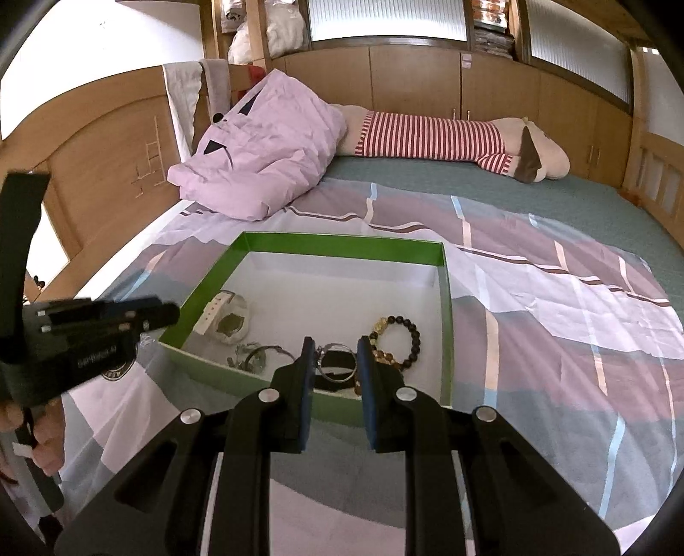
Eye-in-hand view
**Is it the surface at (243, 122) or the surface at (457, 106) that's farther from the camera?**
surface at (457, 106)

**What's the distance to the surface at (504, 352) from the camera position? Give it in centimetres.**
24.7

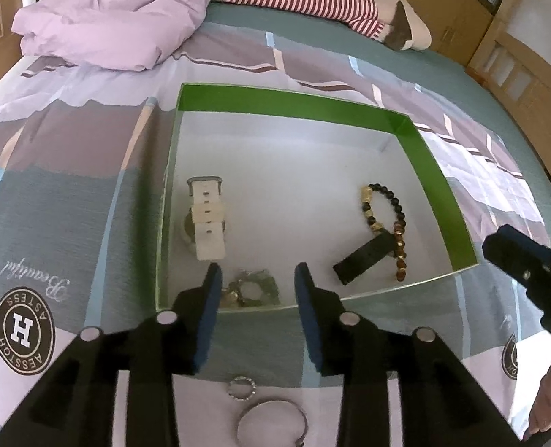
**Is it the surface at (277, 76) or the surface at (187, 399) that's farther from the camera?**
surface at (277, 76)

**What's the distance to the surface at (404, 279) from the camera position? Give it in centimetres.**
24.9

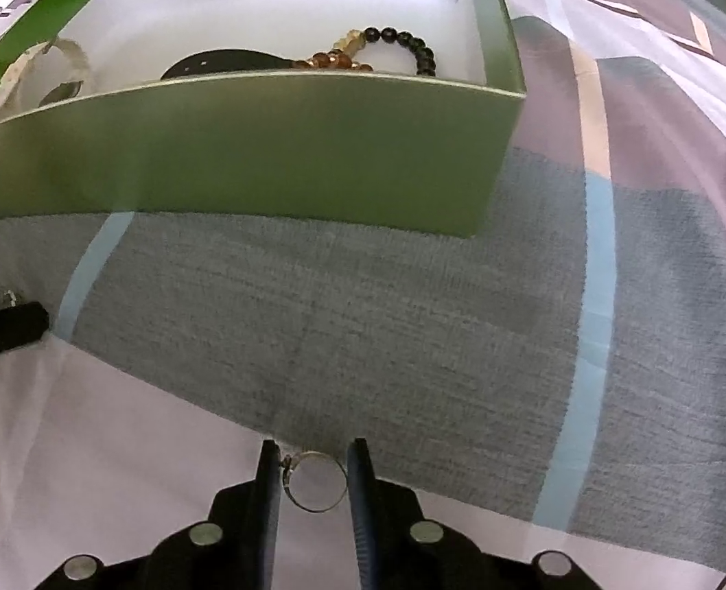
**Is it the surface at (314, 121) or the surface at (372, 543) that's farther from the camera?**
surface at (314, 121)

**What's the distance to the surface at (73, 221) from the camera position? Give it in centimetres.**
17.2

